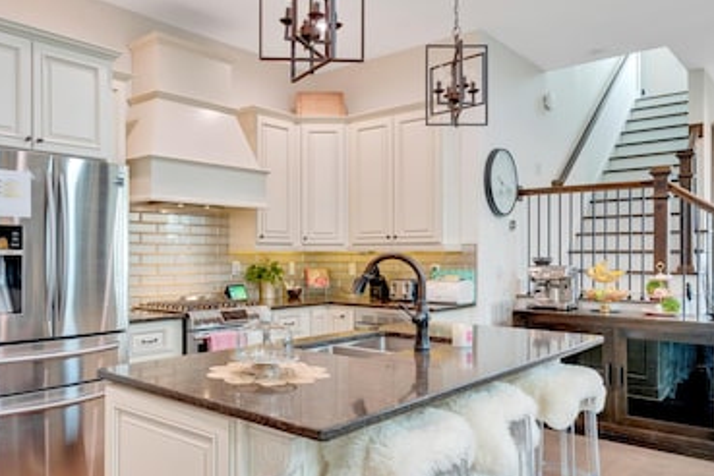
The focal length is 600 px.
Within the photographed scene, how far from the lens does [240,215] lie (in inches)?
189

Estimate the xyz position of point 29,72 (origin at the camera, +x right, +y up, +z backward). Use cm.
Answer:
(-171, 87, -291)

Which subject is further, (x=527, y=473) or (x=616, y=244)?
(x=616, y=244)

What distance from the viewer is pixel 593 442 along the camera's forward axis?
2.82 m

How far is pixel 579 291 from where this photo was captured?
216 inches

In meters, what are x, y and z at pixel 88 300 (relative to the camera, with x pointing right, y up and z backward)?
(-1.42, -0.33, -2.95)

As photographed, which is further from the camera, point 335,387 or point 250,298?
point 250,298

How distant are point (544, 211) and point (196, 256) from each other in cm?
335

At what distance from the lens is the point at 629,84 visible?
8384 mm

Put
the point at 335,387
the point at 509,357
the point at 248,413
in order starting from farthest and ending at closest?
the point at 509,357 → the point at 335,387 → the point at 248,413

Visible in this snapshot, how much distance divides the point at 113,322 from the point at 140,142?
1.36 metres

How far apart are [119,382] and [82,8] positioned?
3.04 m

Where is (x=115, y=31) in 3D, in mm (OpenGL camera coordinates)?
(-1692, 1441, -3981)

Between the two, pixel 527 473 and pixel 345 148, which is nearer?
pixel 527 473

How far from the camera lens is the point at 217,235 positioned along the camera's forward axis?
4.80m

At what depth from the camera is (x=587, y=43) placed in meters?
5.38

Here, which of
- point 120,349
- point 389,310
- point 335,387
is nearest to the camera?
point 335,387

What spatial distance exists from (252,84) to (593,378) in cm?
361

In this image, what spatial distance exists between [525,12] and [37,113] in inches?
137

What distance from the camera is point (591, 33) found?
517 cm

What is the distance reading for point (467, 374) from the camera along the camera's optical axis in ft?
6.52

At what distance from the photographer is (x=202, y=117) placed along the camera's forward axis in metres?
4.25

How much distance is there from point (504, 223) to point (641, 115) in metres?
4.14
